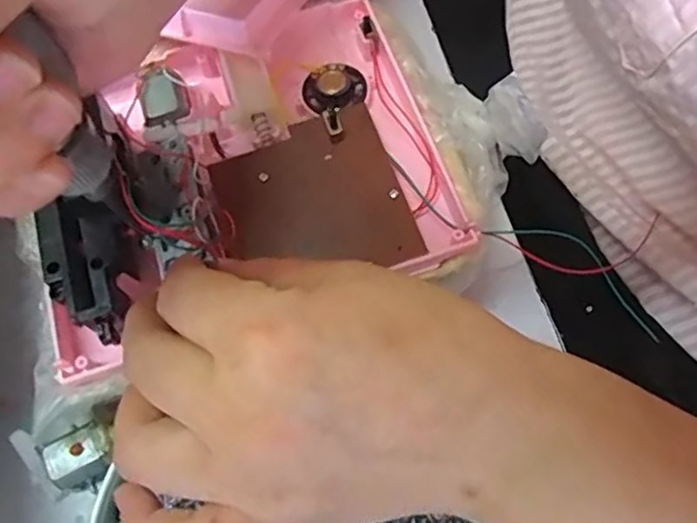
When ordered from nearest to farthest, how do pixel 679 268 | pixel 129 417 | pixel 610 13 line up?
pixel 129 417, pixel 610 13, pixel 679 268

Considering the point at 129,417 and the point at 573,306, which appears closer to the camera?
the point at 129,417

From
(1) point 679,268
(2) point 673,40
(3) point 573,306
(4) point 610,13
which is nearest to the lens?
(2) point 673,40

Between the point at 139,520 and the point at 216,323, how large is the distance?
0.242 ft

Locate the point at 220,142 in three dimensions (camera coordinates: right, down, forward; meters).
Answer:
(-0.057, -0.053, 0.274)

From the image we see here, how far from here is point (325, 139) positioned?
25.8 centimetres

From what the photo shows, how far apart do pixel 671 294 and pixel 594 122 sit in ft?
0.330

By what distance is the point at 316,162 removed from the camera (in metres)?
0.255

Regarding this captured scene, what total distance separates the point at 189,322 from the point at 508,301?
14.9cm

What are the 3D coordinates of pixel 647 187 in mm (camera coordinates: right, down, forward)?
(152, -38, 314)

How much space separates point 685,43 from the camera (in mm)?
224

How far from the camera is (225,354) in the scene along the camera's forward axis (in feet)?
0.532

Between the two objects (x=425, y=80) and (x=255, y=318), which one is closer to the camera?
(x=255, y=318)

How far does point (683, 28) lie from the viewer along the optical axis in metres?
0.223

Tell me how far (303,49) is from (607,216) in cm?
17.5

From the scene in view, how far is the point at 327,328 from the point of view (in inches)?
6.34

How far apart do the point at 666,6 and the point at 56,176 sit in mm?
215

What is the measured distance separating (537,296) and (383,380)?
0.423ft

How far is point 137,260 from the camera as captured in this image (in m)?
0.245

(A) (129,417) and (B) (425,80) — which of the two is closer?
(A) (129,417)

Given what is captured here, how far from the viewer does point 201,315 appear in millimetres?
172

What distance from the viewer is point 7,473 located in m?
0.244

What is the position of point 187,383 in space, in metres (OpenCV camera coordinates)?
(-0.045, 0.034, 0.173)
